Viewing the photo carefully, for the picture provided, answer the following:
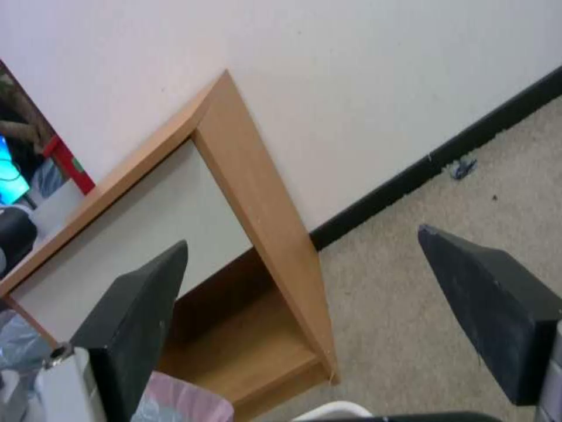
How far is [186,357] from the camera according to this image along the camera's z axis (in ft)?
2.345

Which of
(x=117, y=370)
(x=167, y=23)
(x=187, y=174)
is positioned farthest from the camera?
(x=167, y=23)

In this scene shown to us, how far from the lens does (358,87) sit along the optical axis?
27.88 inches

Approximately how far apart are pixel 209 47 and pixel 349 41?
0.326 meters

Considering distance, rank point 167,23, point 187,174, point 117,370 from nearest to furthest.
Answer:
point 117,370, point 187,174, point 167,23

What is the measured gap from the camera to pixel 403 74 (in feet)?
2.304

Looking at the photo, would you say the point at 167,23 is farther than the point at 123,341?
Yes

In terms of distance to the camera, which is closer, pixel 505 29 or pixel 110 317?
pixel 110 317

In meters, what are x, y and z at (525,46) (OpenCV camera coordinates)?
(0.599, -0.304, 0.693)

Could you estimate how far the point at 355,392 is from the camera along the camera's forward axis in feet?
1.715

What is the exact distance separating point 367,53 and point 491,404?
57.1 centimetres

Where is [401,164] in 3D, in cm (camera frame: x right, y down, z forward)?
(33.5, -9.8, 79.3)

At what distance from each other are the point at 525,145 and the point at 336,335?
550 millimetres

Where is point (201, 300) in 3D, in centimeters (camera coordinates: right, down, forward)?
(-23.4, 19.7, 83.9)

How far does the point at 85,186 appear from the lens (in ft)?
3.042

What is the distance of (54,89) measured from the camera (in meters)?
0.670

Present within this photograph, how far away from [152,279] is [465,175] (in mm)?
791

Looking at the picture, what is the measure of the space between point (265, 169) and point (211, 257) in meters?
0.241

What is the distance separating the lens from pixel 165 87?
2.232ft

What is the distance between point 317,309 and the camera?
594 millimetres

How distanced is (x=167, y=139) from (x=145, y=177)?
6.2 cm

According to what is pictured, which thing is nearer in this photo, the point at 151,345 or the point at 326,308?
the point at 151,345

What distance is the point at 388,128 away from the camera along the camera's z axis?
0.752 metres
